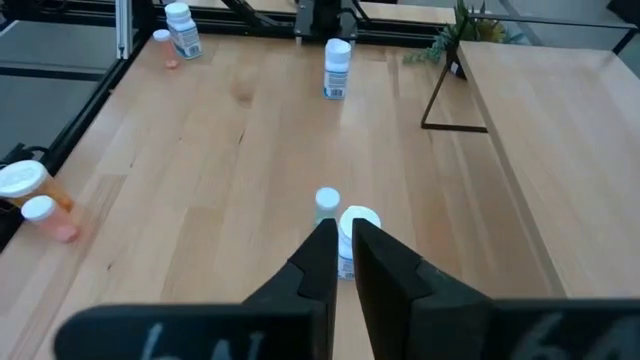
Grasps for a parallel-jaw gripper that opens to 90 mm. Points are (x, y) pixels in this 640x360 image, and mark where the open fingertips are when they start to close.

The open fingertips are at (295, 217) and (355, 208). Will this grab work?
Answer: Yes

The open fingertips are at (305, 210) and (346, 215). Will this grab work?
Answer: Yes

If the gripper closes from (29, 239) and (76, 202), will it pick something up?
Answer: Yes

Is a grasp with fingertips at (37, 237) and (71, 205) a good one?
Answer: Yes

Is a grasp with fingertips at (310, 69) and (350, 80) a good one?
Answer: No

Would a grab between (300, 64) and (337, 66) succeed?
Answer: No

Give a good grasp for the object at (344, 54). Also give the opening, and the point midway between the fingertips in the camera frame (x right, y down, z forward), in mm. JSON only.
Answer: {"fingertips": [[318, 61], [355, 64]], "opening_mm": 59, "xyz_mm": [29, -183, 520]}

